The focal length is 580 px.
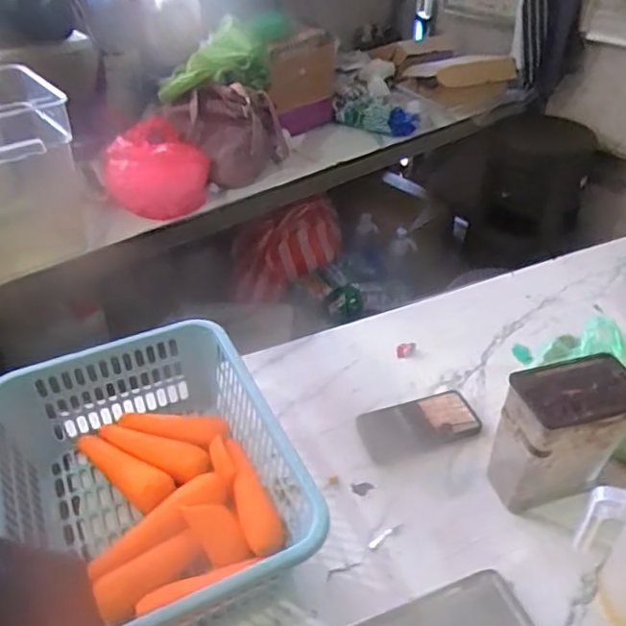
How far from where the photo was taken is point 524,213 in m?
2.309

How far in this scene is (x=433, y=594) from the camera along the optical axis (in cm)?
64.6

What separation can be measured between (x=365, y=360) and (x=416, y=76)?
1.392 metres

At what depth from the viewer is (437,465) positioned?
780mm

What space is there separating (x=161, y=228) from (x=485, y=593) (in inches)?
38.32

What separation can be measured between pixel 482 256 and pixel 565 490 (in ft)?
6.008

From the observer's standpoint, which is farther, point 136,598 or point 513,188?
point 513,188

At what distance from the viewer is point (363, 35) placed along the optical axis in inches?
91.15

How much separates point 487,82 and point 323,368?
138.0 centimetres

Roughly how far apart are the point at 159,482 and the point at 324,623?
0.250 meters

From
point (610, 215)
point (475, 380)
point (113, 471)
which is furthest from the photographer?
point (610, 215)

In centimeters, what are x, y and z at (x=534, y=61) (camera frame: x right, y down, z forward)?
(71.1, -80.7, 187.0)

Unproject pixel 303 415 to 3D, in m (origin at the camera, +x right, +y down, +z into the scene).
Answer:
(-0.013, 0.148, 0.845)

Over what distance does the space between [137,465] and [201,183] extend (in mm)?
791

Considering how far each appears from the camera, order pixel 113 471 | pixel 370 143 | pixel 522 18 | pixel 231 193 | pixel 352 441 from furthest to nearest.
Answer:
1. pixel 522 18
2. pixel 370 143
3. pixel 231 193
4. pixel 352 441
5. pixel 113 471

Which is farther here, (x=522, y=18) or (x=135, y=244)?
(x=522, y=18)

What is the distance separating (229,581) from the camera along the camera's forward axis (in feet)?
1.717

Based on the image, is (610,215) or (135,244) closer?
(135,244)

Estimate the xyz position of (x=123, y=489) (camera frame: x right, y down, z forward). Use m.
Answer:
(-0.234, 0.218, 0.719)

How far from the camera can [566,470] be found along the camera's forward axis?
69.1 cm

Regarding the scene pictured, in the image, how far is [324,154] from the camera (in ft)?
5.334

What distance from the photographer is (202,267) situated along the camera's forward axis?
203.6 cm

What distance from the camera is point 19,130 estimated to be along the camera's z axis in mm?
1047
